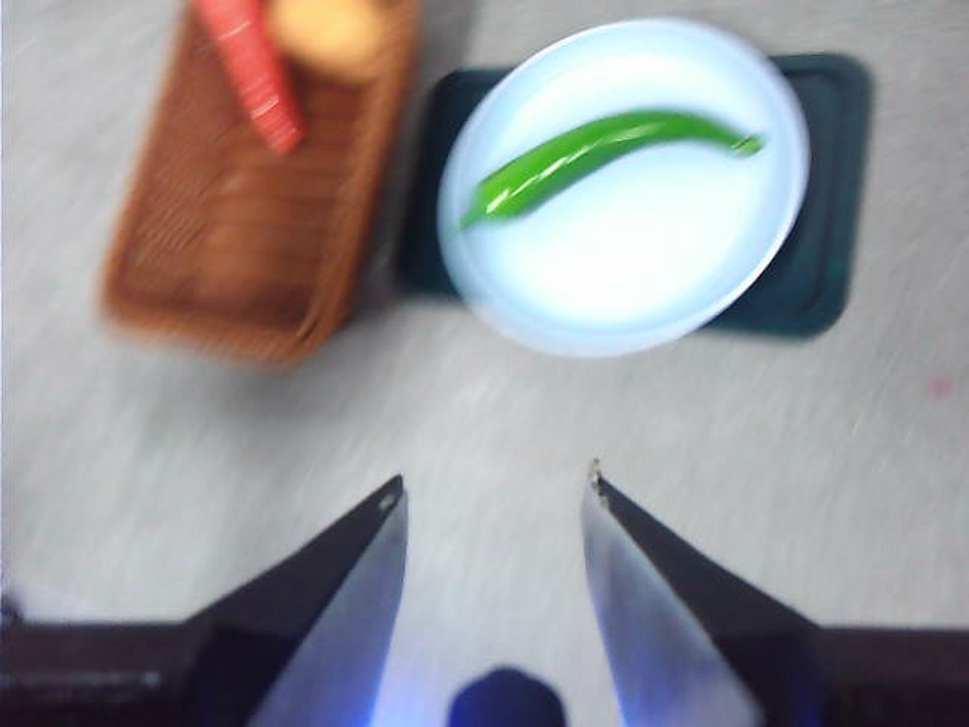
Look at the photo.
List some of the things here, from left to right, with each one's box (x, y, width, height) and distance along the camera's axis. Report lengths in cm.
- brown woven basket: [103, 0, 315, 365]; 49.5 cm
- red chili pepper: [194, 0, 112, 154]; 45.7 cm
- yellow potato: [266, 0, 119, 83]; 43.6 cm
- dark green tray: [398, 53, 473, 283]; 35.6 cm
- white plate: [438, 18, 371, 338]; 38.9 cm
- green chili pepper: [460, 111, 303, 118]; 39.1 cm

